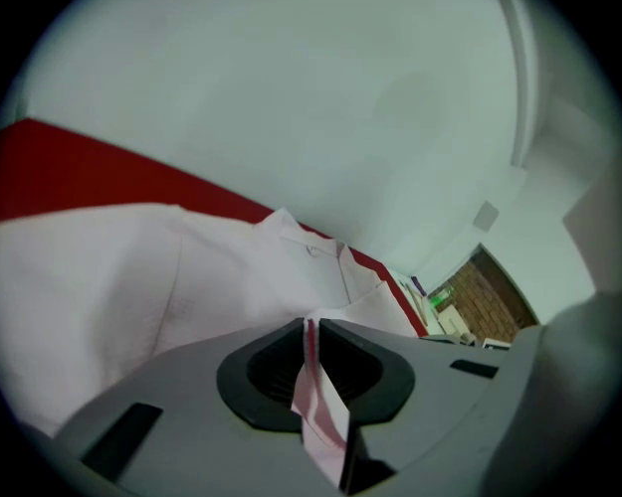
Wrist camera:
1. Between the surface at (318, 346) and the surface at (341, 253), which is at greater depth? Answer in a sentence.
Of the surface at (318, 346) and the surface at (341, 253), the more remote from the camera is the surface at (341, 253).
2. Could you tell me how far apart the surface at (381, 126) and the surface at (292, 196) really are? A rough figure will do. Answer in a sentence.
The actual distance between the surface at (381, 126) and the surface at (292, 196) is close to 24 centimeters.
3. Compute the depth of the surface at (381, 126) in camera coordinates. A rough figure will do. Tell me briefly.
The depth at the surface at (381, 126) is 24 centimeters.
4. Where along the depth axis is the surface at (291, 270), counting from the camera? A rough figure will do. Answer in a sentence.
The distance between the camera and the surface at (291, 270) comes out to 19 centimeters.
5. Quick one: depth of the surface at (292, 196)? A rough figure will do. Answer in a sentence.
Seen from the camera, the surface at (292, 196) lies at a depth of 29 centimeters.
